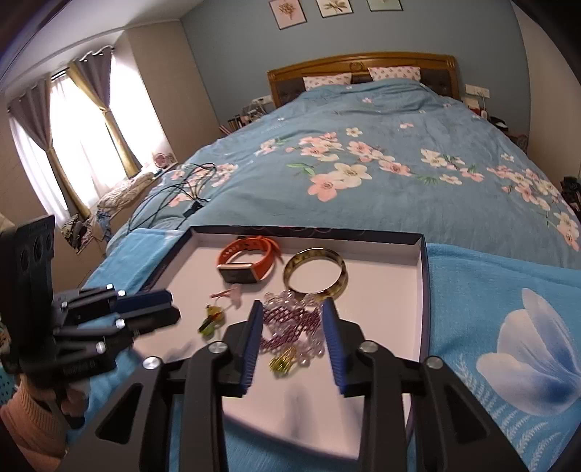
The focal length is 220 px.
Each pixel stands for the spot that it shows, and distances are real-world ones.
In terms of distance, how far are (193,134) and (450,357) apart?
2.83 meters

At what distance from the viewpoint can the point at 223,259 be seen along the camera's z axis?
25.1 cm

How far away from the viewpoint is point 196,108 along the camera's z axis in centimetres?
210.7

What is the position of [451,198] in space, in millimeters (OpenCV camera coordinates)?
(317, -105, 353)

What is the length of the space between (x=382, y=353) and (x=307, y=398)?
9.8 centimetres

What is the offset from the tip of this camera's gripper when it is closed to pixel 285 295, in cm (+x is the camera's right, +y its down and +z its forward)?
(-0.7, 0.4, 7.4)

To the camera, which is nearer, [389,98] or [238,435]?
[238,435]

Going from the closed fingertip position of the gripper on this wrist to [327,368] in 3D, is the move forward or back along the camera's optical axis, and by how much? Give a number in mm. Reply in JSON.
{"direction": "forward", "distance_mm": 21}

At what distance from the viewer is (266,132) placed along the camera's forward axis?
3.196ft

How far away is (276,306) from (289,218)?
0.26 metres

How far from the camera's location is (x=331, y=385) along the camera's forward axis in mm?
140

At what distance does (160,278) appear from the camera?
10.06 inches

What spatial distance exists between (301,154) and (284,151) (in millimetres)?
77

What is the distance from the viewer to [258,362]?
0.546ft

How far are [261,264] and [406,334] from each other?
15.0 cm

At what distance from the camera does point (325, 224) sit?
15.54 inches

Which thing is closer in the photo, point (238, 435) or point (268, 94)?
point (238, 435)

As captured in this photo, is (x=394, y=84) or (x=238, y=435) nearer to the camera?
(x=238, y=435)

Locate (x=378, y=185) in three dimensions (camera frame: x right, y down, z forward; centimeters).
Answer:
(17.5, -13.3, 41.3)

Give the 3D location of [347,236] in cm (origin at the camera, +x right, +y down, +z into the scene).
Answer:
(5.4, -1.4, 21.4)

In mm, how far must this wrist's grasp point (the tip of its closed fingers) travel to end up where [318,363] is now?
59

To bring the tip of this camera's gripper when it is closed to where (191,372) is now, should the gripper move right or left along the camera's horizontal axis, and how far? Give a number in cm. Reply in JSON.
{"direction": "left", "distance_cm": 3.5}

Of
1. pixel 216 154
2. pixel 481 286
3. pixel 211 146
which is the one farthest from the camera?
pixel 211 146

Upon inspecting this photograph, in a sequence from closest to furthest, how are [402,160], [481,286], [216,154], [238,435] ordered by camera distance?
[238,435] → [481,286] → [402,160] → [216,154]

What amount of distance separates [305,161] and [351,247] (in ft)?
1.21

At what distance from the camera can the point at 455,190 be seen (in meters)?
0.37

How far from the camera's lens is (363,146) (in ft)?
2.00
